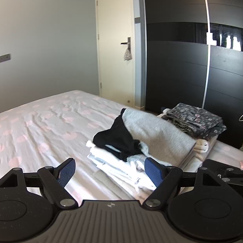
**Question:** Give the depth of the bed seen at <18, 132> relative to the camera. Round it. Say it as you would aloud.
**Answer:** Sixty-seven centimetres.

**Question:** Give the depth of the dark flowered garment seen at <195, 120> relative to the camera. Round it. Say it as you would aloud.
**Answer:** Fifty-two centimetres.

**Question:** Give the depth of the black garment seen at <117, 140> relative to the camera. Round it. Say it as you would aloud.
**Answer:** Thirty-five centimetres.

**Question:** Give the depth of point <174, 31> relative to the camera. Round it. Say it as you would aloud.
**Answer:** One hundred thirty-two centimetres.

